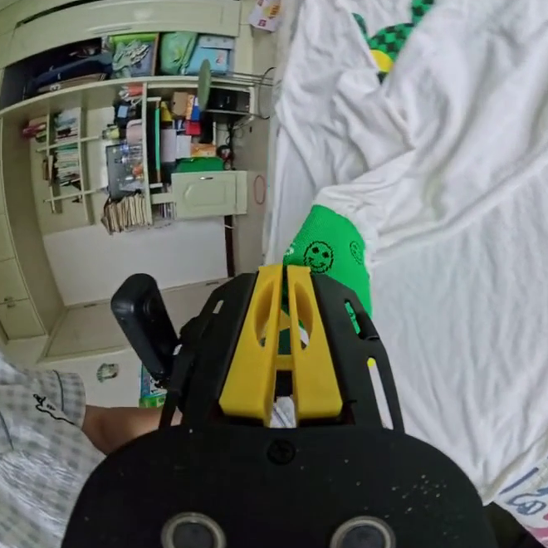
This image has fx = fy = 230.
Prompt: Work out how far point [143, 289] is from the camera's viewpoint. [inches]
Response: 6.4 in

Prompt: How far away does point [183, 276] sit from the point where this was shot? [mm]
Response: 2723 mm

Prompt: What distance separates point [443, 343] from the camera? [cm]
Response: 18.7 cm

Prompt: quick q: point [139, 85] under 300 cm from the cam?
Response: Yes

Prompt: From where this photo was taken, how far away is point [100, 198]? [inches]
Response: 76.6 in

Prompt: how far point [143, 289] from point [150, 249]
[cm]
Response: 261.5 cm

